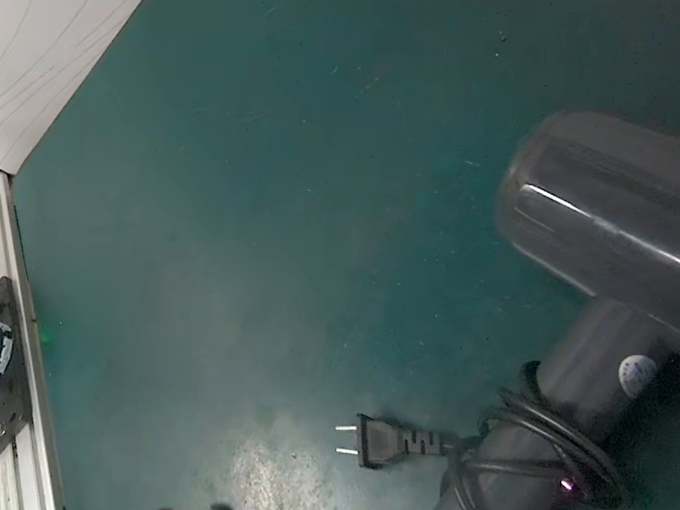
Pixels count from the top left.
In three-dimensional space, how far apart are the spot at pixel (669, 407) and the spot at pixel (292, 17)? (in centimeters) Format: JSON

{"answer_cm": 39.4}

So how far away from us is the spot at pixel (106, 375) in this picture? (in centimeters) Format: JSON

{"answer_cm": 47.8}

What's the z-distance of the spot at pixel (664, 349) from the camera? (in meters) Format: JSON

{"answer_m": 0.270}

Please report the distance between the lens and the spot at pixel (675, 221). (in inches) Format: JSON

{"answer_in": 10.1}

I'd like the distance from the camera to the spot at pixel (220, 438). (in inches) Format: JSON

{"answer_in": 15.6}

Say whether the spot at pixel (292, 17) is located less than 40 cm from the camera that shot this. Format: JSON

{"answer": false}

